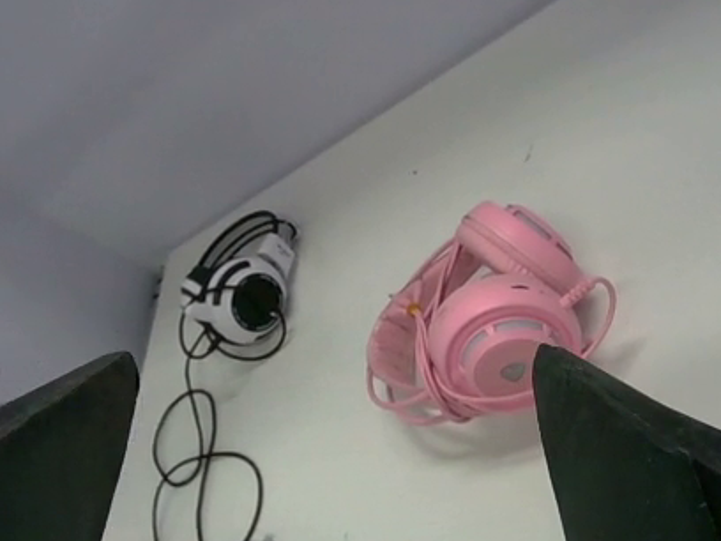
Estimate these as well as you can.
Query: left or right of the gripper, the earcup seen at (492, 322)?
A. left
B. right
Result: B
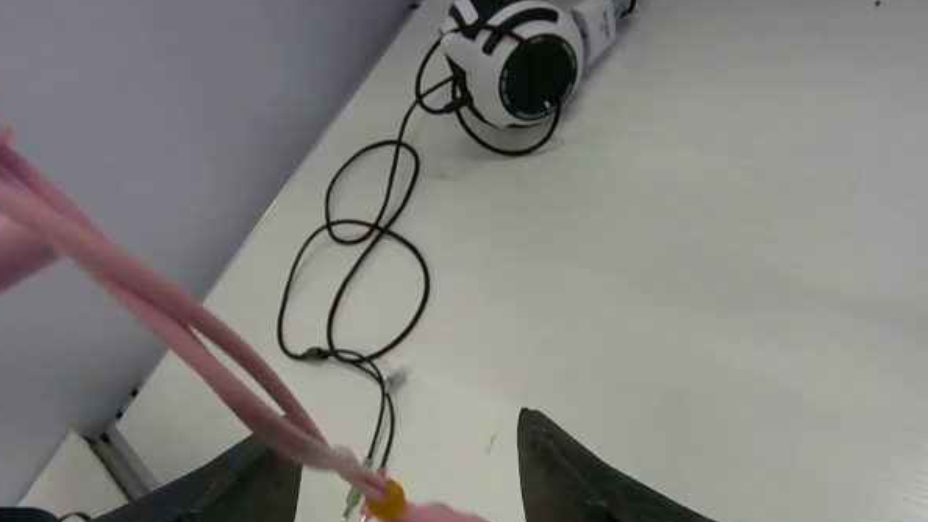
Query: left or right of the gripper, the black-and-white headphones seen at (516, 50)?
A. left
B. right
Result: B
